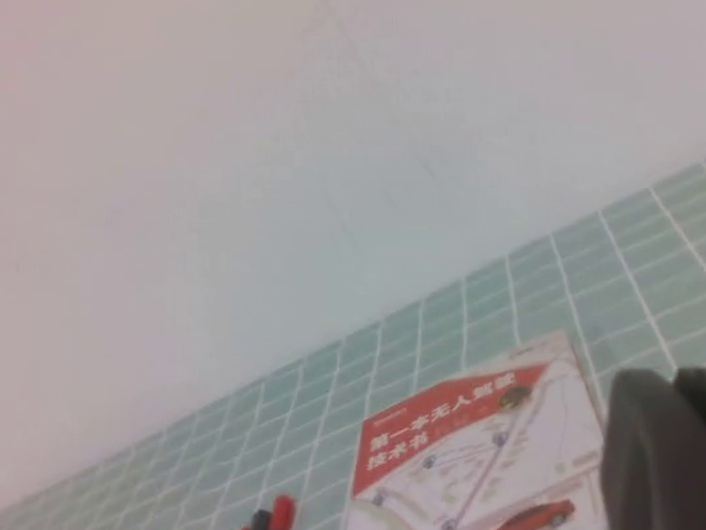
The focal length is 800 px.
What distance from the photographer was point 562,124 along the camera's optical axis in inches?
28.32

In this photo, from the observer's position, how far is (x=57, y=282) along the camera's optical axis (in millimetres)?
860

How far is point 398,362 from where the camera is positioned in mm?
718

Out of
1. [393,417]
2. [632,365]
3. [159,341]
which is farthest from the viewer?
[159,341]

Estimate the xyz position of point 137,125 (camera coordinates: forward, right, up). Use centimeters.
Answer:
(76.6, -20.3, 13.2)

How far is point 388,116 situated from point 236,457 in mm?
344

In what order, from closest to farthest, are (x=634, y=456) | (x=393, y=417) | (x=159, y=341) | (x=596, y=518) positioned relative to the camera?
(x=634, y=456) → (x=596, y=518) → (x=393, y=417) → (x=159, y=341)

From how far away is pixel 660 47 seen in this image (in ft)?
2.23

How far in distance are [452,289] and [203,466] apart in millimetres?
296

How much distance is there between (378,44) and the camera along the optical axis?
70.3cm

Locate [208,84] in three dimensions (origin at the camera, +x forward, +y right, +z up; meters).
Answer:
(0.738, -0.132, 0.165)

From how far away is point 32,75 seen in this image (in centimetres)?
75.6

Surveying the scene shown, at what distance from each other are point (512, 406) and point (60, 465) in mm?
665

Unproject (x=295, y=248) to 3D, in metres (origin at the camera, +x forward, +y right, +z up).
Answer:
(0.806, -0.058, 0.017)

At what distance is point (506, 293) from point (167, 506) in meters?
0.36

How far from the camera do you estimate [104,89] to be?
2.471ft

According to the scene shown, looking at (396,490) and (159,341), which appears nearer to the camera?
(396,490)

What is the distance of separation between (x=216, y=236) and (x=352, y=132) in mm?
179

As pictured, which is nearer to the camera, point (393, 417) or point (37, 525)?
point (393, 417)

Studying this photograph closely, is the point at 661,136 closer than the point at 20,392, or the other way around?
the point at 661,136

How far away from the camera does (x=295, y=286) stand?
82.7 cm

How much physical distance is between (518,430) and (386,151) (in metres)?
0.33

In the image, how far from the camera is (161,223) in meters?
0.81
